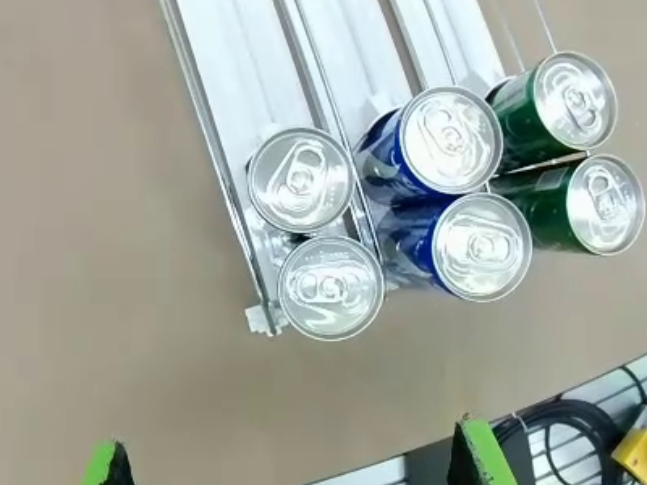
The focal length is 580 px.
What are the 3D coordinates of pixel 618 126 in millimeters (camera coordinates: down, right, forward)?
(-99, 243, 435)

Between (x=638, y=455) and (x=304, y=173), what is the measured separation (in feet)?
1.64

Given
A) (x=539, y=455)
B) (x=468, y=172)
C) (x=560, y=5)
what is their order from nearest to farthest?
(x=468, y=172), (x=560, y=5), (x=539, y=455)

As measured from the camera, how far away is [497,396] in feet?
1.40

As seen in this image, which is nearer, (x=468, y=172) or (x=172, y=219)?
(x=468, y=172)

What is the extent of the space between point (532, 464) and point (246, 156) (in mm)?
444

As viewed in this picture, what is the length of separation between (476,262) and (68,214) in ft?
0.93

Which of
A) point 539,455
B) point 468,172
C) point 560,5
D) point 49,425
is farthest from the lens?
point 539,455

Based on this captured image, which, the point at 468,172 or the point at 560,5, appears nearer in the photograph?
the point at 468,172

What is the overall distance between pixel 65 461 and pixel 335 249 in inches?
11.07

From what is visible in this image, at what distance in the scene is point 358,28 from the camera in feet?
1.34

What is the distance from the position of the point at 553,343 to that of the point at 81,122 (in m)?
0.39

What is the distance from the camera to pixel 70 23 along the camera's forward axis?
38.9 centimetres

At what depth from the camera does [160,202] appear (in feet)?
1.31

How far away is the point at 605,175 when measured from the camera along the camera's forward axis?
11.13 inches

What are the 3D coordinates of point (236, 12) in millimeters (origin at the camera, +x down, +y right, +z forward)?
(-168, -59, 398)

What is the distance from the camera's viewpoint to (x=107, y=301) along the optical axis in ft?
1.30

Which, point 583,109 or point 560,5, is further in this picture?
point 560,5

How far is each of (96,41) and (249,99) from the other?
0.407ft

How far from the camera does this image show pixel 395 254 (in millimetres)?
351

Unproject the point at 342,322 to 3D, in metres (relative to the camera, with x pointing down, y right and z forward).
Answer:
(0.039, 0.009, 0.283)

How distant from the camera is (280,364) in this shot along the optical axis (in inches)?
16.12

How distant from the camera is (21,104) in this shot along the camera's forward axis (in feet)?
1.27
